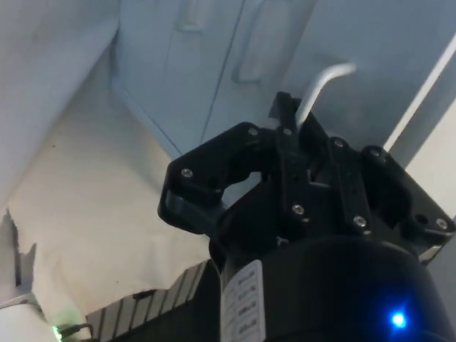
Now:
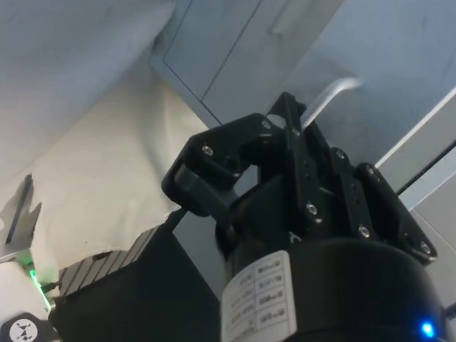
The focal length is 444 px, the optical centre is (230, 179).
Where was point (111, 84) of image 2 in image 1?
[57, 112]
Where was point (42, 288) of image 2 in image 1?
[62, 331]
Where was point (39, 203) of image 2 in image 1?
[34, 244]
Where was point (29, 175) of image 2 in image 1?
[7, 216]
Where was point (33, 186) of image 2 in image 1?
[16, 226]
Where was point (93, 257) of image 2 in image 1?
[134, 297]
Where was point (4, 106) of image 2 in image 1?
out of view
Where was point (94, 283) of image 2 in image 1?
[147, 323]
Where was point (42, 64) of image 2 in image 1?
out of view
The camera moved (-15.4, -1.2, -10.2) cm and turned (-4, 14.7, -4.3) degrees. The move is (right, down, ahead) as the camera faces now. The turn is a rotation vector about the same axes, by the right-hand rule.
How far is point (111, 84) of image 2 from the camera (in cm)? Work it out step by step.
In image 1: (57, 112)
Lens distortion: small
With the camera's turn undone = (57, 112) rotated by (4, -14.7, 4.3) degrees = (-88, 47)
Disparity in x = -88 - 111 = -199 px
Pixels from centre = -88 - 230 = -318 px
Depth = (focal length * move right - pixels from centre * move ahead) / disparity = (444 * (-15.4) - (-318) * (-10.2)) / (-199) = (-6837.6 - 3243.6) / (-199) = -10081.2 / (-199) = 50.7 cm
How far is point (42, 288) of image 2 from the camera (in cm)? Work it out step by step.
In image 1: (62, 331)
Lens distortion: small
With the camera's turn undone = (62, 331) rotated by (4, -14.7, 4.3) degrees = (-92, 298)
Disparity in x = -92 - 42 = -134 px
Pixels from centre = -92 - 230 = -322 px
Depth = (focal length * move right - pixels from centre * move ahead) / disparity = (444 * (-15.4) - (-322) * (-10.2)) / (-134) = (-6837.6 - 3284.4) / (-134) = -10122 / (-134) = 75.5 cm
